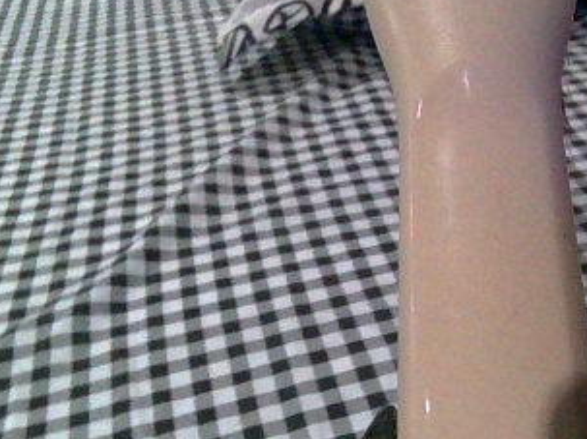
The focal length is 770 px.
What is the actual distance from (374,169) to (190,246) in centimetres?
14.7

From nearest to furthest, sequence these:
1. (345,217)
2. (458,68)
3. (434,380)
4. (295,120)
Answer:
1. (434,380)
2. (458,68)
3. (345,217)
4. (295,120)

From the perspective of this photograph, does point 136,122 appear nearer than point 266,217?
No

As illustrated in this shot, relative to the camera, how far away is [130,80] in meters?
0.780

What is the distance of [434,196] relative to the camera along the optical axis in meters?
0.095

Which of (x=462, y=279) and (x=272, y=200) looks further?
(x=272, y=200)

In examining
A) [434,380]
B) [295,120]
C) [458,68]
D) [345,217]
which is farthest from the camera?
[295,120]

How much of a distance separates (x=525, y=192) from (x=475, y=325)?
0.019 meters

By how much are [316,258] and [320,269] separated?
1.2 cm

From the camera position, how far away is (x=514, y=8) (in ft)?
0.348

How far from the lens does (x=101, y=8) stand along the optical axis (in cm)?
97.1

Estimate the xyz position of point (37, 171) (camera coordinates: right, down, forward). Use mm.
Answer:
(-198, -37, 651)

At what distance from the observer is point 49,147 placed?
0.685 m

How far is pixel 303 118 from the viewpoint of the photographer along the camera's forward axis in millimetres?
657

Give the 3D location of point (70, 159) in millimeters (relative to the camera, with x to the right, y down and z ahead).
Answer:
(-176, -47, 663)

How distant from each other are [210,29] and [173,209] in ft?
1.210

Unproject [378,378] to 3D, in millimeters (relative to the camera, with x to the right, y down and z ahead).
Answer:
(45, 85, 406)

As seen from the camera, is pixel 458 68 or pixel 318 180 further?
pixel 318 180

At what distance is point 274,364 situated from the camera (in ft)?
1.401

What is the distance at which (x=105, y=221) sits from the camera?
0.573 m

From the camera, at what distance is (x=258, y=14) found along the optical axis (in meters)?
0.701

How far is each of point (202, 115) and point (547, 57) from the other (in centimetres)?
60.2

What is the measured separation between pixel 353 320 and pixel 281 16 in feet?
1.136
